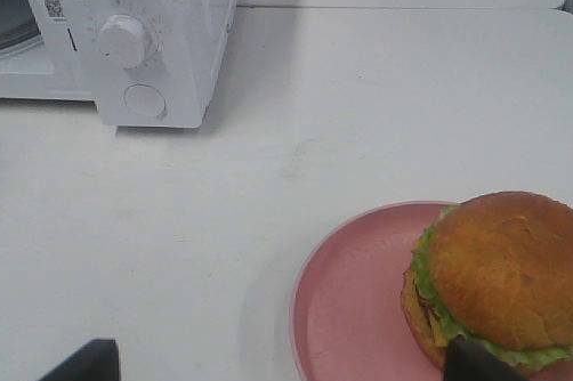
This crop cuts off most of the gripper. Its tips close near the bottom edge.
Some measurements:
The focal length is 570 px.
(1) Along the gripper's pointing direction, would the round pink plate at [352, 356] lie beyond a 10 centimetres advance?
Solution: Yes
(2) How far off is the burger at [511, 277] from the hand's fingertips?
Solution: 23 centimetres from the fingertips.
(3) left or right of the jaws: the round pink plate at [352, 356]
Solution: Right for the round pink plate at [352, 356].
